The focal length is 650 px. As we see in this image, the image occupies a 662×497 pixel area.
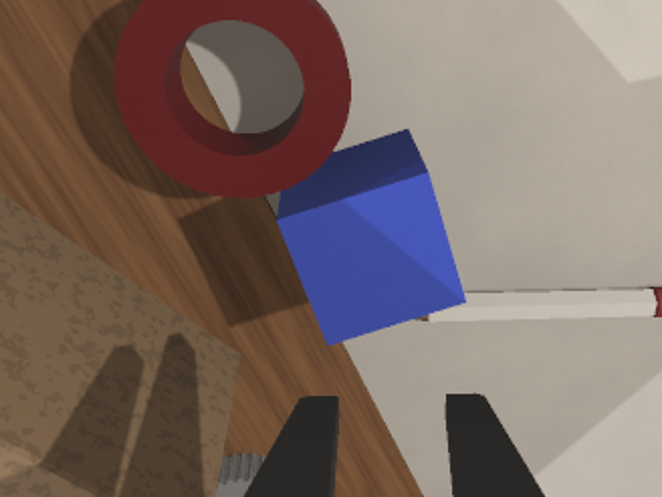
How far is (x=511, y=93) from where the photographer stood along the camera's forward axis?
0.177 metres

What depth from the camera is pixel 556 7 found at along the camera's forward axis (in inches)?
6.55

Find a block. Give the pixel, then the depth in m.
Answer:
(370, 239), 0.155 m

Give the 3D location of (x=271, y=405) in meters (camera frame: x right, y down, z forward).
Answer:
(-0.019, 0.050, 0.219)

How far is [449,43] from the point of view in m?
0.170

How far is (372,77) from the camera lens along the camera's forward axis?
0.572ft

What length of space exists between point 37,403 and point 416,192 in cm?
9.1

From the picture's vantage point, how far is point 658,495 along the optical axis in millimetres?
247

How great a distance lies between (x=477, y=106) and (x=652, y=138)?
5.5 centimetres

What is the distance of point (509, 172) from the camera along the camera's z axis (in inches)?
7.36

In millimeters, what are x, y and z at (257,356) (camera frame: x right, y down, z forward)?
(-22, 33, 211)

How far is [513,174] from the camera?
0.615ft

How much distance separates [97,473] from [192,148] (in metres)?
0.073

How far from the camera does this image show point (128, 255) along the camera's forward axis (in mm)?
194

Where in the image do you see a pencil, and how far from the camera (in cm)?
(566, 306), 19.7 cm
